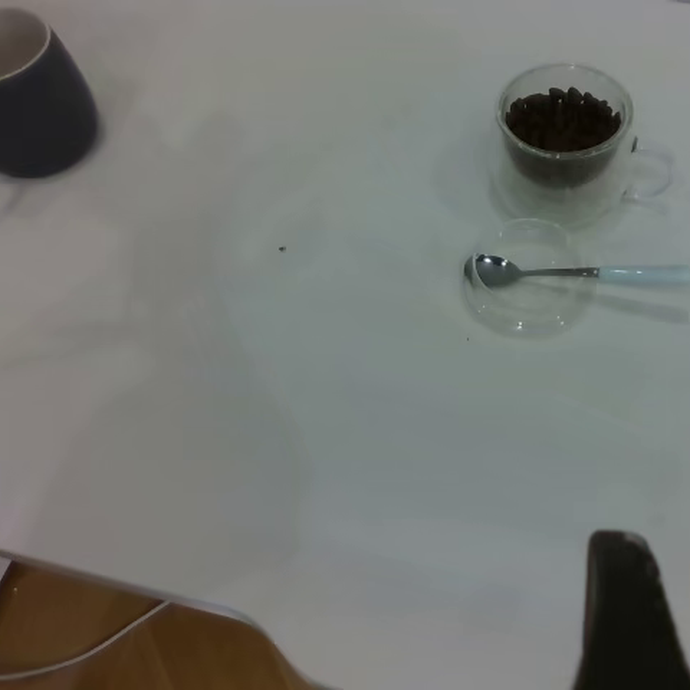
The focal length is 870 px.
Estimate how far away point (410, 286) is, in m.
0.566
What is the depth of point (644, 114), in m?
0.639
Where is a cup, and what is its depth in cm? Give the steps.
Position in the image: (568, 187)
Opposite edges: (541, 66), (598, 215)
Size in the image = sqrt((598 - 541)**2 + (215 - 66)**2) = 160 px
Real size ~ 10.5 cm
Distance from the camera = focal length * real size / size in the image = 870 * 10.5 / 160 = 57.1 cm
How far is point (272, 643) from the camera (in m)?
0.457
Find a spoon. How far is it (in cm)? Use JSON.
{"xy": [498, 272], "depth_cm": 57.1}
